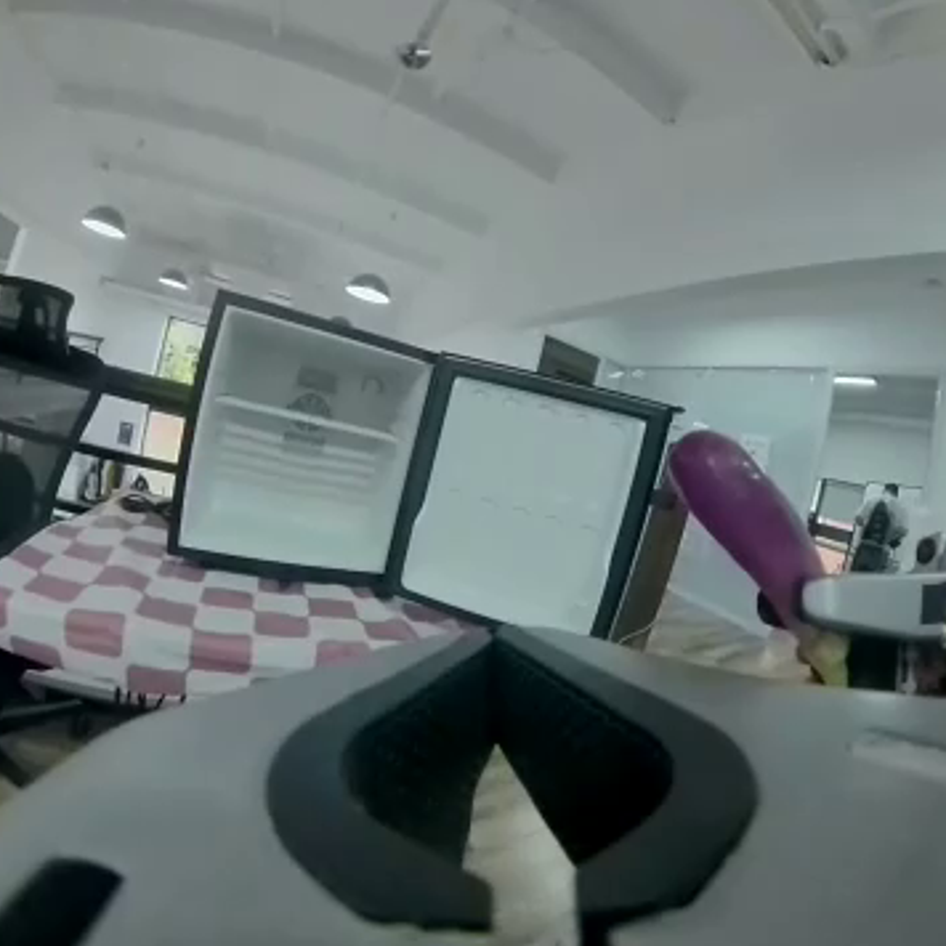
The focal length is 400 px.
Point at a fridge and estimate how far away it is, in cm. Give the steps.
Position in the image: (474, 487)
Opposite edges: (383, 594), (444, 355)
Size in the image = √((444 - 383)² + (594 - 355)²) = 247 px
True size ≈ 46.5 cm
Distance from the camera = focal length × true size / size in the image = 400 × 46.5 / 247 = 75.3 cm
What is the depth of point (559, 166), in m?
3.349
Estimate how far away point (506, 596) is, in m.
0.677
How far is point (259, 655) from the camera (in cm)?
47.0
